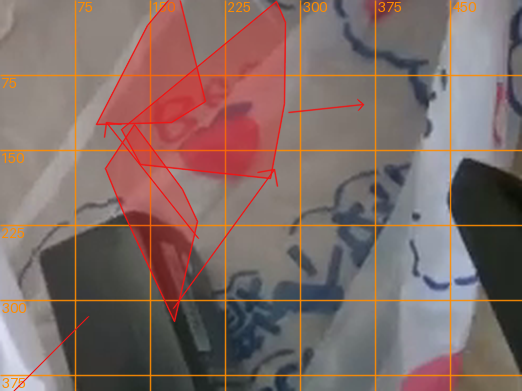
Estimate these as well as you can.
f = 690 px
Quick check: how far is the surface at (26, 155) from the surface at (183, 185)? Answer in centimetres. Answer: Somewhere around 6.0 centimeters.
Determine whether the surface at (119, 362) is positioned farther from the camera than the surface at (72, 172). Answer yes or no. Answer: No
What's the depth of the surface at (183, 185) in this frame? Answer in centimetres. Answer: Looks like 24.0 centimeters.
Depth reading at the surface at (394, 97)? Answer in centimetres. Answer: 22.9 centimeters, roughly.
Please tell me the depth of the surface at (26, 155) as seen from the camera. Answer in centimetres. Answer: The surface at (26, 155) sits about 24.6 centimeters away.
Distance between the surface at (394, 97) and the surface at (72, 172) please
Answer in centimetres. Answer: That's roughly 11.1 centimeters.
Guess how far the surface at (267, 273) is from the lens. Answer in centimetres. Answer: Estimated at 22.7 centimeters.
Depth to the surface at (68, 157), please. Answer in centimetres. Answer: About 24.5 centimeters.
